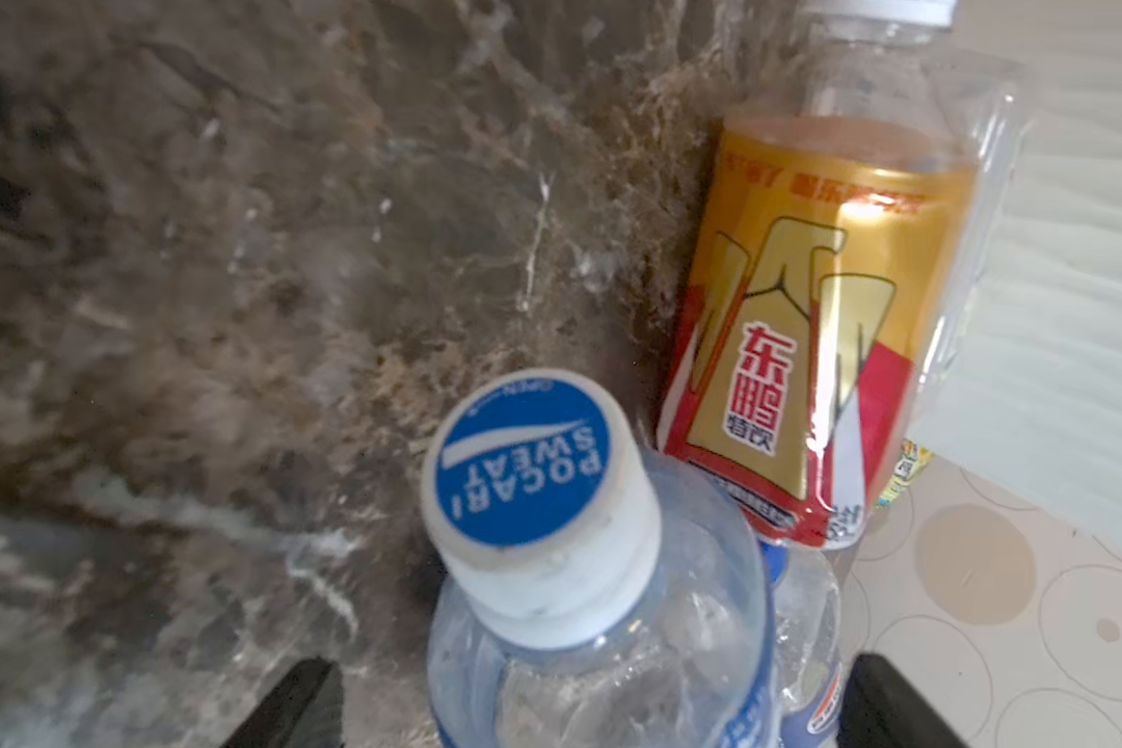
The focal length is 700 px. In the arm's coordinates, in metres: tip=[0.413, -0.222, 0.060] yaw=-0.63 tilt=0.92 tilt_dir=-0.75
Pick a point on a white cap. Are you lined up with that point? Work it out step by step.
White cap: pixel (541, 510)
Spot straight below the gripper: (533, 663)
Error right in the picture ≈ 0.003 m
Error up in the picture ≈ 0.026 m
Picture right, in the arm's axes = (cos(yaw), sin(yaw)) = (cos(-0.63), sin(-0.63)) = (0.808, -0.589)
Picture up, in the arm's axes = (-sin(yaw), cos(yaw)) = (0.589, 0.808)
Move = error right × picture right + error up × picture up = 0.003 × (0.808, -0.589) + 0.026 × (0.589, 0.808) = (0.018, 0.019) m
Goal = tip + move = (0.413, -0.222) + (0.018, 0.019) = (0.431, -0.203) m
Length of the move = √(0.018² + 0.019²) = 0.026 m
Lined up (within 0.02 m)? 0.026 ≥ 0.02, so no
